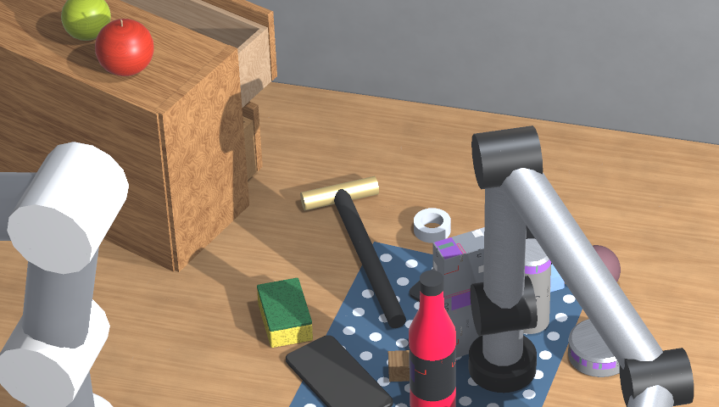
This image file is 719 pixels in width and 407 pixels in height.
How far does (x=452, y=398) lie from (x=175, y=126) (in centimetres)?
51.8

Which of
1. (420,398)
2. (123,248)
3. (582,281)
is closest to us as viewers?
(582,281)

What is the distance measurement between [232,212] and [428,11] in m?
0.43

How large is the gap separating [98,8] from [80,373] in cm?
55.7

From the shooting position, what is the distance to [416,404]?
322.4 centimetres

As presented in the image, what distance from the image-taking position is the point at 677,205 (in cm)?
353.6

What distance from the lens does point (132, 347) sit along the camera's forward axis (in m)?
3.35

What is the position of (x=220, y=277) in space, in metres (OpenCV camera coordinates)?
(-0.193, 0.103, 3.450)

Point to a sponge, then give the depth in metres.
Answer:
(284, 312), 3.342 metres

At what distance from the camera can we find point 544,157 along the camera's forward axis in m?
3.62

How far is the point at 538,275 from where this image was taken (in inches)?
128.94

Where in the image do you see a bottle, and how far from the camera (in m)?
(431,348), 3.142 m

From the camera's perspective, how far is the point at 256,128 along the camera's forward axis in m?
3.54

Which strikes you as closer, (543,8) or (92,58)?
(92,58)

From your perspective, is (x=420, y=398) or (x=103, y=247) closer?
(x=420, y=398)

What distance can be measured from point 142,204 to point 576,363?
0.63 meters

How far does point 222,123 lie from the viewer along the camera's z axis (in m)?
3.41

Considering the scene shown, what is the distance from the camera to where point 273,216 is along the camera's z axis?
11.620 ft

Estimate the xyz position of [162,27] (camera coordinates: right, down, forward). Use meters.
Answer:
(-0.271, -0.242, 3.410)
